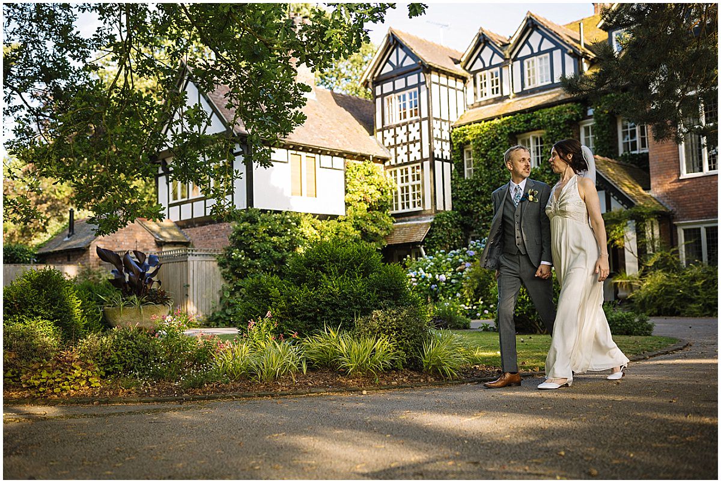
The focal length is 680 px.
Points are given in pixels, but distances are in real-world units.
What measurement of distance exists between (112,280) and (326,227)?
12620 millimetres

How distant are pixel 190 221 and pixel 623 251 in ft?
49.7

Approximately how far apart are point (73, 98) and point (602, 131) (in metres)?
17.5

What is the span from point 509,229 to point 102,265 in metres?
21.1

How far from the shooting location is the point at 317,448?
3676 mm

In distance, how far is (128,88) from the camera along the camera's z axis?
9.16 metres

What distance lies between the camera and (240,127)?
22.4m

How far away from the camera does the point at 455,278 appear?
21016 millimetres

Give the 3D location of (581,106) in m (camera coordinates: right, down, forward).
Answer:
(7.43, -4.54, 22.77)

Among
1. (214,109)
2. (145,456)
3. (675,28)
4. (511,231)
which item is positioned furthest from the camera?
(214,109)

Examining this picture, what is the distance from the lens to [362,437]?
12.9ft

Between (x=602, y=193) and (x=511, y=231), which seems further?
(x=602, y=193)

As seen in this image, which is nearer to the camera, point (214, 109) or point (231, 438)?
point (231, 438)

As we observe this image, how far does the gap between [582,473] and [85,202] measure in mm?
7737

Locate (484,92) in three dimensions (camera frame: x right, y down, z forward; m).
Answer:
(4.90, -5.89, 26.70)

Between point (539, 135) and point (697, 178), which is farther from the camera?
point (539, 135)

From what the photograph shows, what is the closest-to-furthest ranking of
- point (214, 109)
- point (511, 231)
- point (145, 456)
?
point (145, 456) → point (511, 231) → point (214, 109)

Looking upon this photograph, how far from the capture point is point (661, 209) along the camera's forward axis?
64.7 ft

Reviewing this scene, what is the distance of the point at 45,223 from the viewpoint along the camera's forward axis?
35.3ft

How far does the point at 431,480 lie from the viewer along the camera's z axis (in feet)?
9.82

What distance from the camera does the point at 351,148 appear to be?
25.7 meters

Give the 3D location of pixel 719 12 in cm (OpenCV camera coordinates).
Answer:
(371, -236, 699)

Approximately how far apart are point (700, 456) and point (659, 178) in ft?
62.9
